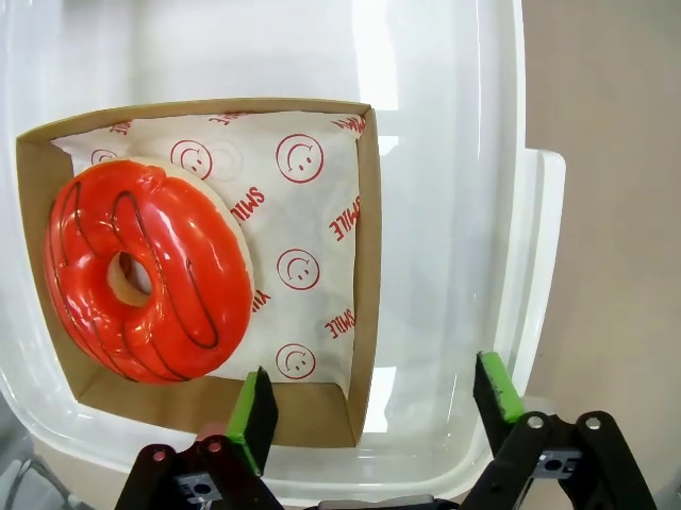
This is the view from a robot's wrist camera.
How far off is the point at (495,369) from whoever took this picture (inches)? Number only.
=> 4.8
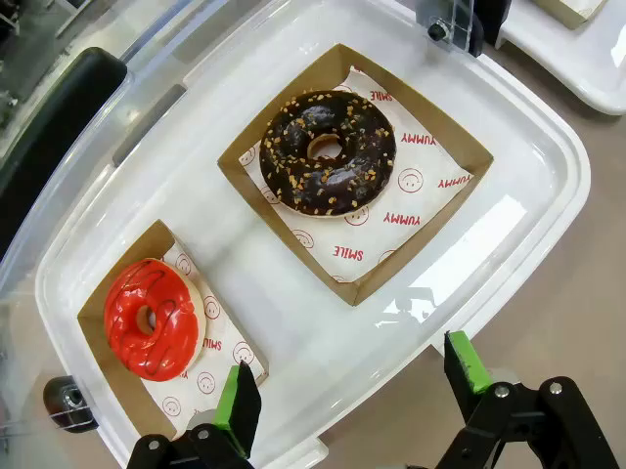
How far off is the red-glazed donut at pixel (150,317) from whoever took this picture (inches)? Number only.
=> 10.0
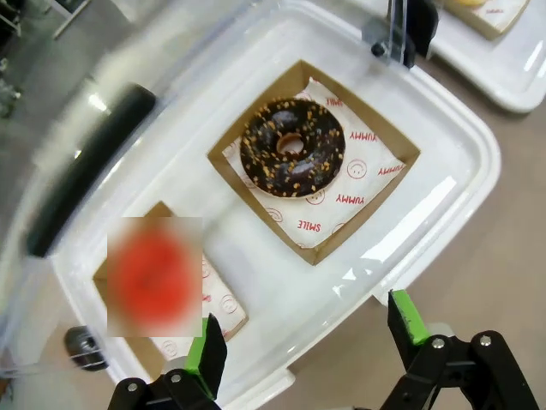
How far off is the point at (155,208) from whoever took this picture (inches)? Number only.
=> 11.5
